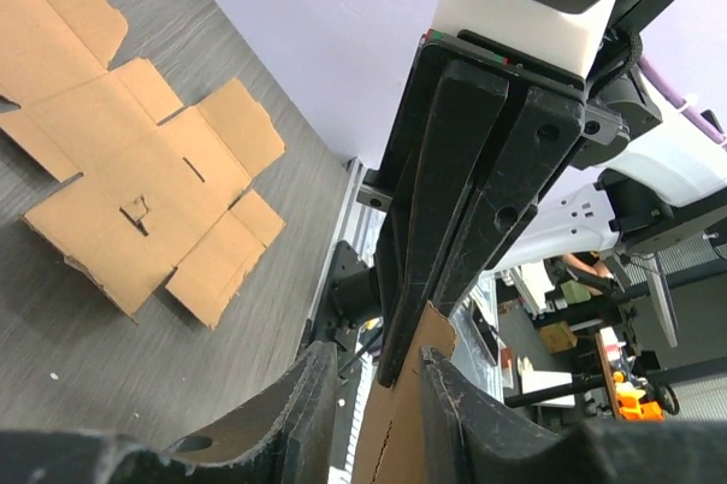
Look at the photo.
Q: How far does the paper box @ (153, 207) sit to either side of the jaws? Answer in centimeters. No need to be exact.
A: left 20
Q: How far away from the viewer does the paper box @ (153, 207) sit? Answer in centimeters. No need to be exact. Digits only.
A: 42
